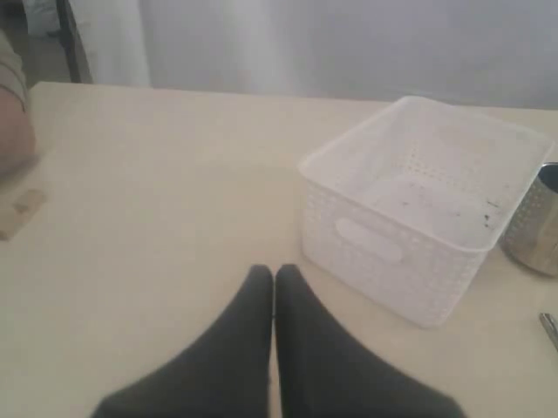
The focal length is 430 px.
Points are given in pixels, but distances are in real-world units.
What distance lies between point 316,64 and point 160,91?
1.342 feet

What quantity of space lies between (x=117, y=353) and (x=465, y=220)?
0.327 metres

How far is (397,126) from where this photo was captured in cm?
47.0

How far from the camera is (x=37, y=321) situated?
0.307 m

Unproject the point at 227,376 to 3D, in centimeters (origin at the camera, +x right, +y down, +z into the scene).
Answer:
(-0.7, 2.7, 6.3)

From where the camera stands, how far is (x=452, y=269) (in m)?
0.275

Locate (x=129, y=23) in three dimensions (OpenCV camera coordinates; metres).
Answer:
(-0.281, -0.315, 0.822)

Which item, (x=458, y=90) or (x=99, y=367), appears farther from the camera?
(x=458, y=90)

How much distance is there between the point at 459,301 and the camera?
0.347 meters

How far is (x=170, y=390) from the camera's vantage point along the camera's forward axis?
0.190 feet

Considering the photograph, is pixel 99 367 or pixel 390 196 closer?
pixel 99 367

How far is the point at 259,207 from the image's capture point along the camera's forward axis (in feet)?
1.412

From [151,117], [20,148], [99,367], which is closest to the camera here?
[99,367]

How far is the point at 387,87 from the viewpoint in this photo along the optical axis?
38.45 inches

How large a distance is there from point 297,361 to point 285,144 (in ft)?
1.564

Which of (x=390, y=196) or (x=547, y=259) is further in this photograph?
(x=390, y=196)

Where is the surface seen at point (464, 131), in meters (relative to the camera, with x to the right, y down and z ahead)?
(0.196, -0.061, 0.453)

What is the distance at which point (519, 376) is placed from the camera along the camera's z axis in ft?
0.974

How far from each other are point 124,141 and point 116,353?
29.7 centimetres

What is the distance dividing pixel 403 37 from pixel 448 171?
531mm

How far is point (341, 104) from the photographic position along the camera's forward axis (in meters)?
0.654

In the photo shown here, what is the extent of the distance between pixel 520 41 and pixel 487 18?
0.299 ft

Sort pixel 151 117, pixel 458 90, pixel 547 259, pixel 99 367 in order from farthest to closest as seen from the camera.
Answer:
pixel 458 90 > pixel 151 117 > pixel 547 259 > pixel 99 367
